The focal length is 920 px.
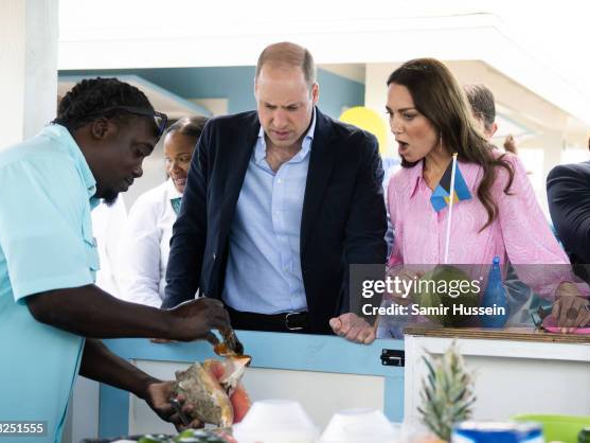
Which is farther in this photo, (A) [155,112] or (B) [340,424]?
(A) [155,112]

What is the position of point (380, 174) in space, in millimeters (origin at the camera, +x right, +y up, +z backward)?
(275, 151, -2954)

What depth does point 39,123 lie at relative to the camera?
10.5 feet

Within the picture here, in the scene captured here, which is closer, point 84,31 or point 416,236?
point 416,236

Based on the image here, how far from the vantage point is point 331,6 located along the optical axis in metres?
5.41

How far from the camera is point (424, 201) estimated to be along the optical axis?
9.26 ft

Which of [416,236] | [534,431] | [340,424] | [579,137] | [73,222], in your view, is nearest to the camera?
[534,431]

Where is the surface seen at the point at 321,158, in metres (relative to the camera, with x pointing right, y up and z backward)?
(0.08, 0.20, -2.85)

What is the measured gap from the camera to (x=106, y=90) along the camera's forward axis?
233 cm

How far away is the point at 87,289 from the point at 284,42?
1.20 meters

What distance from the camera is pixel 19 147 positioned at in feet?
7.14

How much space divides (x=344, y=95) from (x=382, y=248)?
317 inches

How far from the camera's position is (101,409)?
271 centimetres

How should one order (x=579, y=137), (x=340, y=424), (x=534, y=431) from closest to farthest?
(x=534, y=431) < (x=340, y=424) < (x=579, y=137)

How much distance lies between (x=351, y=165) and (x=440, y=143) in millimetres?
283

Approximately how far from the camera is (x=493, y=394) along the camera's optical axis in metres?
2.36

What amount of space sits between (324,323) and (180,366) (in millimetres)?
464

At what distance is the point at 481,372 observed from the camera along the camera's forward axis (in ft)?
7.70

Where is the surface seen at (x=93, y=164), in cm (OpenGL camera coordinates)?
(-50, 14, -231)

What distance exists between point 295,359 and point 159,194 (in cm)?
146

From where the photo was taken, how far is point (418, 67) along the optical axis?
112 inches

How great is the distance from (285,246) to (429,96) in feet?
2.08

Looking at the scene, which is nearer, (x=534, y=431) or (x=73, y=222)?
(x=534, y=431)
